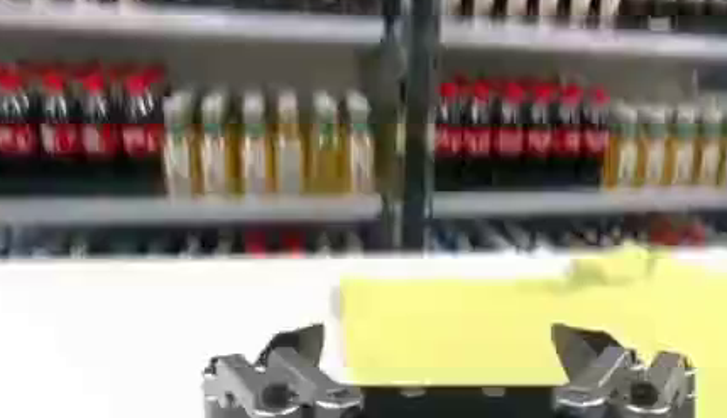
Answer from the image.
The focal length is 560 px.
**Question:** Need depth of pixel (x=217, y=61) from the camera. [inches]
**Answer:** Looks like 43.4 in.

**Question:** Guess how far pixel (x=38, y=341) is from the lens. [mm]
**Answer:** Roughly 430 mm.

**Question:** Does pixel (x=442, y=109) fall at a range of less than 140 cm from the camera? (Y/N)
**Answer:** Y.

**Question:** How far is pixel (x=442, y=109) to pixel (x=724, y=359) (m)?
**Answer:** It's about 0.698 m.

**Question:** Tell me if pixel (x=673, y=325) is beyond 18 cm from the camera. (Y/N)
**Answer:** Y.

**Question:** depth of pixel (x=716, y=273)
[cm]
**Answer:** It's roughly 54.2 cm from the lens.

